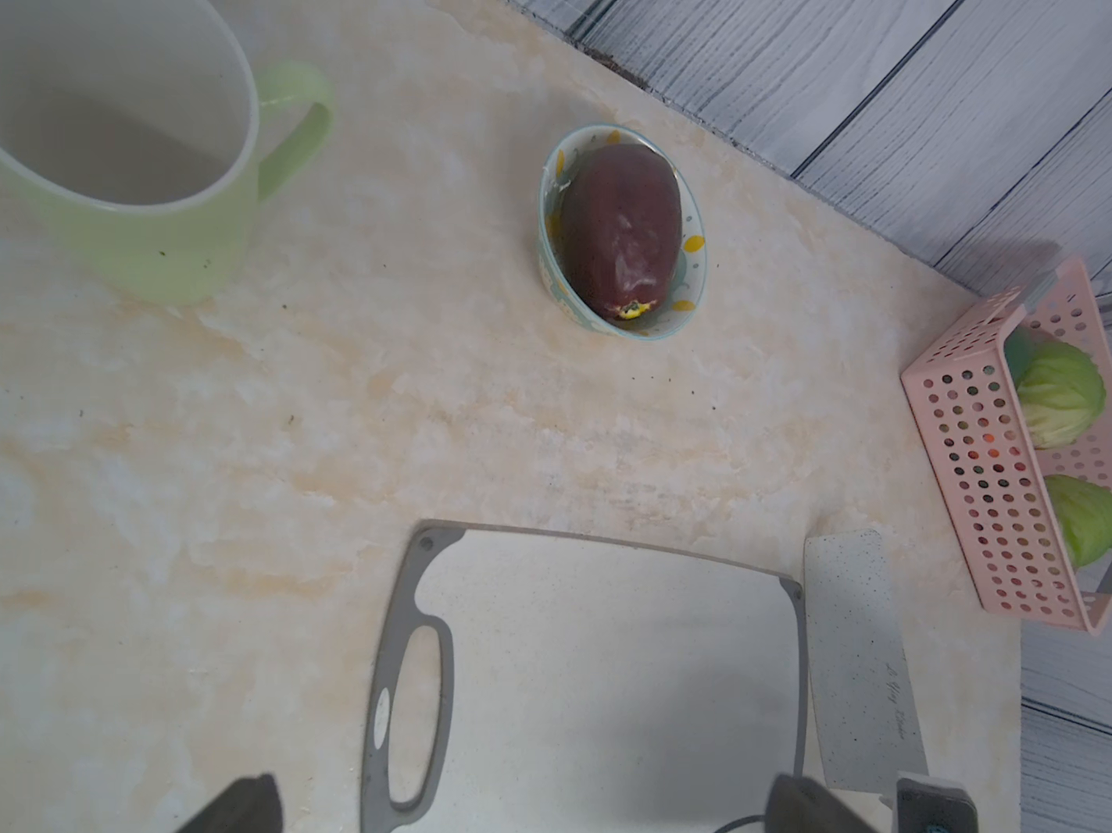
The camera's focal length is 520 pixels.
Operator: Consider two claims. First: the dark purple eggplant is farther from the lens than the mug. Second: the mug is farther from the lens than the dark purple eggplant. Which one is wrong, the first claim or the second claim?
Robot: The second claim.
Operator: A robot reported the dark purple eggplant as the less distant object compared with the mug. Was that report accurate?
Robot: No.
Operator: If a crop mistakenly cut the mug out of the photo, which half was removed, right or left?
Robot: Left.
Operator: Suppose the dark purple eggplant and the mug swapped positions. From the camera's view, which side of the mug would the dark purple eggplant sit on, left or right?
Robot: Left.
